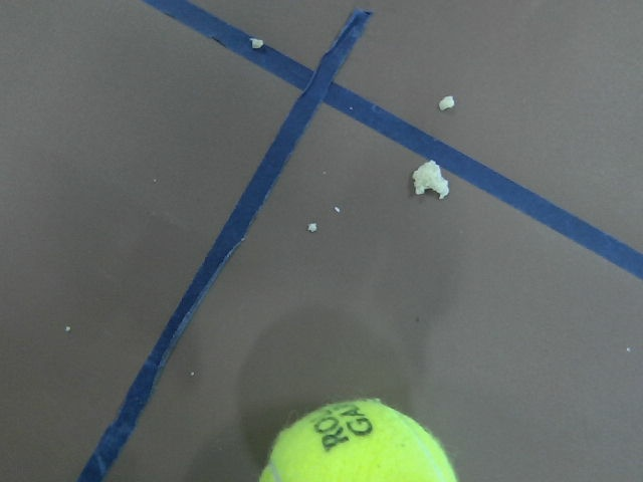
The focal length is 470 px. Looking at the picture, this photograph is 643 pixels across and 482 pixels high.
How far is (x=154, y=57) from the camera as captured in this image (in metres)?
0.20

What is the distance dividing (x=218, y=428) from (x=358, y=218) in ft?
0.35

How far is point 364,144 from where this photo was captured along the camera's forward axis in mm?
204

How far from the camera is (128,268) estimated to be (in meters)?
0.20

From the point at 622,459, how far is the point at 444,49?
0.630 feet

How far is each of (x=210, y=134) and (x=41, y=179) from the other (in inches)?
2.97

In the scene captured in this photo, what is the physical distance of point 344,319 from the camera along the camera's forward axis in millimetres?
199

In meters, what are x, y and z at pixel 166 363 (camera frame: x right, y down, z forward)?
(-0.066, 0.051, 0.197)

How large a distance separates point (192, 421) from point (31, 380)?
70mm

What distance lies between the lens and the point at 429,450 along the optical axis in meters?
0.14

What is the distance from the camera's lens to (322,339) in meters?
0.20

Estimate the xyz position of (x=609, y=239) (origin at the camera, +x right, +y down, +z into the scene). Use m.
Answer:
(0.125, -0.002, 0.202)

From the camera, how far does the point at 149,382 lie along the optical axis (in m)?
0.20

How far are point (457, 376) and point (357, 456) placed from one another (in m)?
0.08

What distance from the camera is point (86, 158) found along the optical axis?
7.96 inches

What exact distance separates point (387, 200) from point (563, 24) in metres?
0.11

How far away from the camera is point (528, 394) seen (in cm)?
19.7

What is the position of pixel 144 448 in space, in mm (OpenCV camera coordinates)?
(-74, 86, 195)
